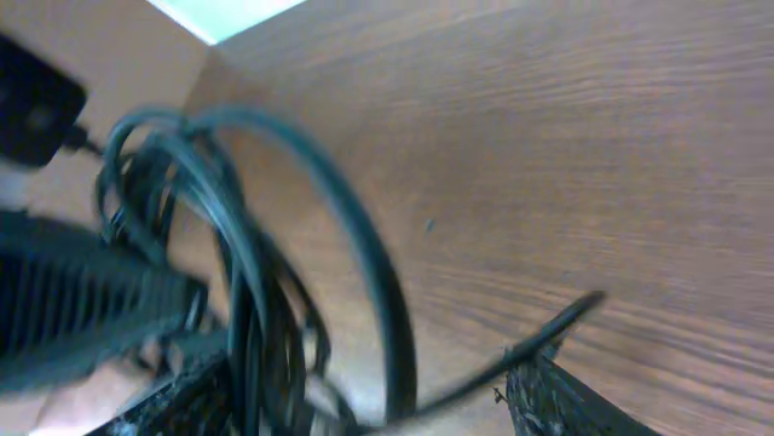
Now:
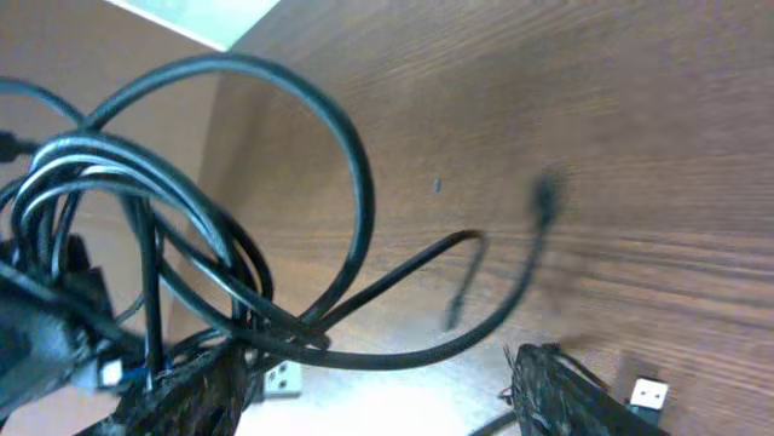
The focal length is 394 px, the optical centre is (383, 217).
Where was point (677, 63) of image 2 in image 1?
[679, 157]
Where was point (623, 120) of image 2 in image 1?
[624, 198]
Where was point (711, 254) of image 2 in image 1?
[694, 338]
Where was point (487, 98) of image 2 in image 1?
[494, 150]
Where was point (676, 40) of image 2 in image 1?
[680, 136]
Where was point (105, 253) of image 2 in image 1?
hidden
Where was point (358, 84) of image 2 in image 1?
[361, 108]
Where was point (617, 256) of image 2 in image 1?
[604, 324]
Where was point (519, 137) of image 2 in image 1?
[521, 193]
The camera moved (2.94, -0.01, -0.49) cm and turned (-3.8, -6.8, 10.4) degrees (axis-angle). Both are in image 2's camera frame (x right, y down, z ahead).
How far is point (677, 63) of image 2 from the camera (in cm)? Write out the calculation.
Match in image 1: (679, 157)
Lens distortion: small
With the camera's turn undone = (679, 157) rotated by (3.8, 6.8, -10.4) degrees = (745, 58)
Disparity in x = 745 - 677 = 68 px
Pixels from centre = 745 - 383 = 362 px
Depth = (focal length · move right - pixels from centre · move ahead) / disparity = (394 · 2.94 - 362 · (-0.49)) / 68 = (1158.36 - (-177.38)) / 68 = 1335.74 / 68 = 19.6 cm
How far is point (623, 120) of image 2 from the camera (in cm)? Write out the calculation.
Match in image 1: (624, 198)
Lens distortion: small
With the camera's turn undone = (624, 198) rotated by (3.8, 6.8, -10.4) degrees = (685, 117)
Disparity in x = 685 - 623 = 62 px
Pixels from centre = 685 - 383 = 302 px
Depth = (focal length · move right - pixels from centre · move ahead) / disparity = (394 · 2.94 - 302 · (-0.49)) / 62 = (1158.36 - (-147.98)) / 62 = 1306.34 / 62 = 21.1 cm
